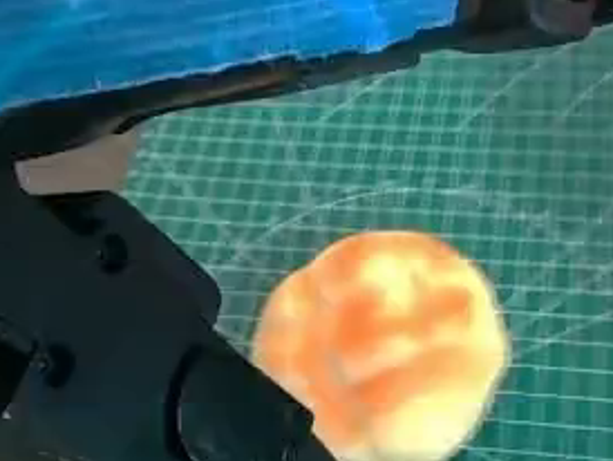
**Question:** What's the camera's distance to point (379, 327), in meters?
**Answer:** 0.264 metres

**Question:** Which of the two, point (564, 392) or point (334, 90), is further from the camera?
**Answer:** point (334, 90)

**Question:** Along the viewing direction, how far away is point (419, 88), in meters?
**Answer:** 0.358 metres

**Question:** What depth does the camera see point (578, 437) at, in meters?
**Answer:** 0.270 metres

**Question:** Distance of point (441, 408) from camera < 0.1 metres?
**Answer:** no

